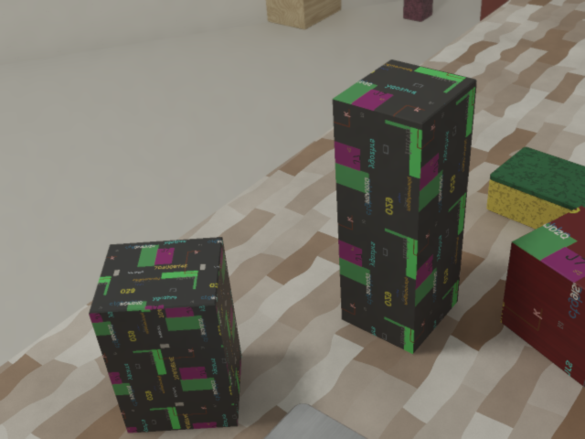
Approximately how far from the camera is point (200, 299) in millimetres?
417

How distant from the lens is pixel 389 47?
2.837 metres

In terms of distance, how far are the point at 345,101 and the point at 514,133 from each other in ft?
1.274

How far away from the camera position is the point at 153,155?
89.43 inches

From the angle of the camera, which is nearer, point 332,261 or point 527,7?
point 332,261

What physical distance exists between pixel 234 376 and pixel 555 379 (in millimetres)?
222

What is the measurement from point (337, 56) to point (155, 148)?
0.895 meters

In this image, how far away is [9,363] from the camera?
54.2 cm

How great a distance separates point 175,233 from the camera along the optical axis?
75.73 inches

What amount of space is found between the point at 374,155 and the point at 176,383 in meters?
0.191

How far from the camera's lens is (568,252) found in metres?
0.478

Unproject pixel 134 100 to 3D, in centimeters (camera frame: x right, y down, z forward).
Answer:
(-57.9, -43.8, 261.2)

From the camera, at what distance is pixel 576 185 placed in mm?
610

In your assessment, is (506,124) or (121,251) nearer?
(121,251)

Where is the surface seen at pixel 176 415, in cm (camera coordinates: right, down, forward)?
(-7.7, 13.0, 47.0)

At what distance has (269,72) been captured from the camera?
2722mm

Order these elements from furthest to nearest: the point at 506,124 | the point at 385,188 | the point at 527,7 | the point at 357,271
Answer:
1. the point at 527,7
2. the point at 506,124
3. the point at 357,271
4. the point at 385,188

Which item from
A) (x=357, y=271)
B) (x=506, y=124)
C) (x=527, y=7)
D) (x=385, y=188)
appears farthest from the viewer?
(x=527, y=7)

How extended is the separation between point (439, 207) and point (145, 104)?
88.02 inches

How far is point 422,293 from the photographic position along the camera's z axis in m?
0.495

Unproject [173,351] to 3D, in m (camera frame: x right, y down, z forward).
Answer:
(-0.073, 0.081, 0.435)

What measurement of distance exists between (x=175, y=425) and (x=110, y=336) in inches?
3.55

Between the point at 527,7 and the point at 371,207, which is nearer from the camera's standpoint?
the point at 371,207
